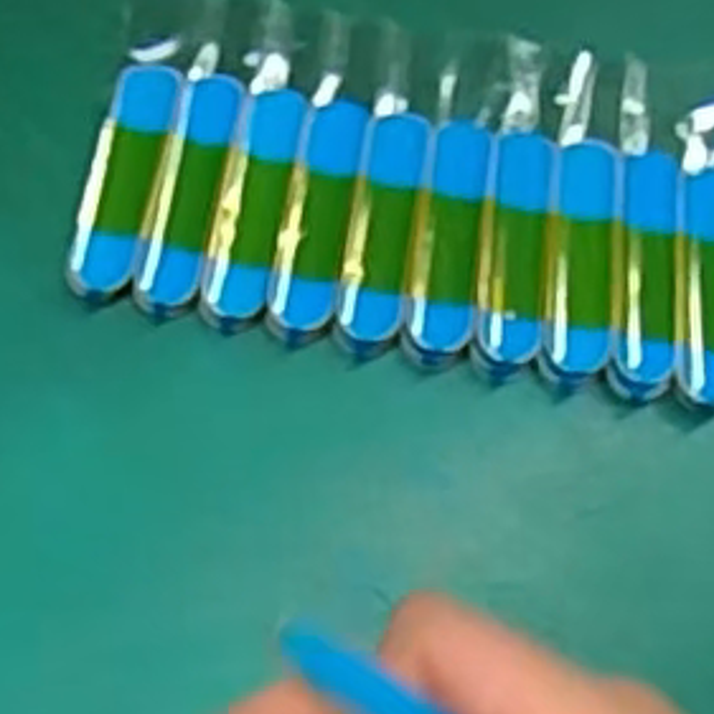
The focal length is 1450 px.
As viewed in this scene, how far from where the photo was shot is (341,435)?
33.1 centimetres

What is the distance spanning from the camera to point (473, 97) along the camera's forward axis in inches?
14.51

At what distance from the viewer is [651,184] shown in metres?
0.362

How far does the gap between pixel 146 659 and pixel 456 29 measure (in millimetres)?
176

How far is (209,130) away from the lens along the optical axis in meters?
0.353

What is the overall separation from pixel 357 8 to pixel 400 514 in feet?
0.434

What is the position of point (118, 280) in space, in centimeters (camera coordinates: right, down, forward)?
(-5.4, -1.7, 33.2)

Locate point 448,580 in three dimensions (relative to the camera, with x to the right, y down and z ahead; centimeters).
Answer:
(2.0, 4.9, 32.1)

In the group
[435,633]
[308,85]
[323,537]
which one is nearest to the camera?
[435,633]

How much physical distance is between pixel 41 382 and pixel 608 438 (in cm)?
13.0

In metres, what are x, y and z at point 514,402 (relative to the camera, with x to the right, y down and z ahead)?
(0.036, 0.011, 0.340)

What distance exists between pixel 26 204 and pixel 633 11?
16.0 cm

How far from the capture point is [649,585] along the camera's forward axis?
12.85 inches

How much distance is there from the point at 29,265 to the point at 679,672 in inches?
6.76

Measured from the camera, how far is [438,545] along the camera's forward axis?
12.74 inches

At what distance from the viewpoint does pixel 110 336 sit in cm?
33.1

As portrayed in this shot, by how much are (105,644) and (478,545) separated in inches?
3.37

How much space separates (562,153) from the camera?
36.3cm

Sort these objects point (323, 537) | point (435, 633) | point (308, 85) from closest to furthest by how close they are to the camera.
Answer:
point (435, 633) < point (323, 537) < point (308, 85)

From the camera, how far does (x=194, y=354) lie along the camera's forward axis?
13.11 inches

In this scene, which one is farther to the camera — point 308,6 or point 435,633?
point 308,6

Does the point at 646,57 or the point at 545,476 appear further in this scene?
the point at 646,57
